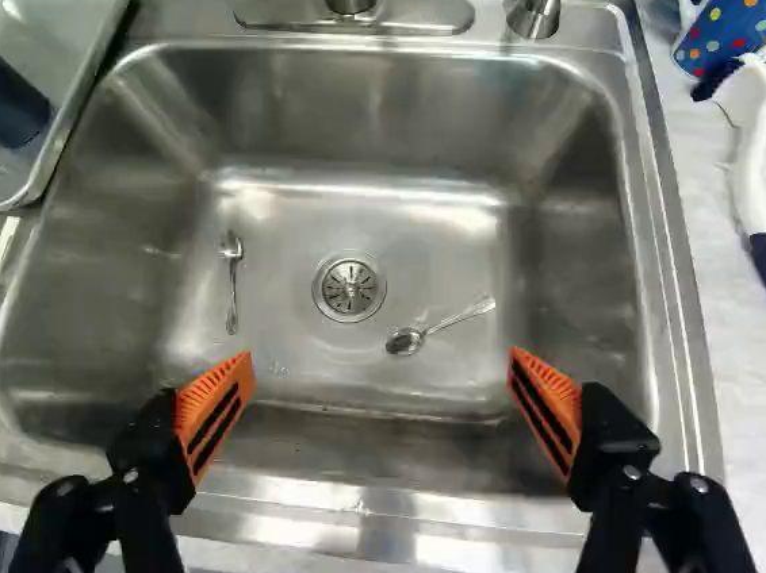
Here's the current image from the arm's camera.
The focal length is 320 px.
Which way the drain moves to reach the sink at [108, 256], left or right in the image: left.
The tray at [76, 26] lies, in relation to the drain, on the left side of it in the image.
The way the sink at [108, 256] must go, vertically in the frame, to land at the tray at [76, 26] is up.
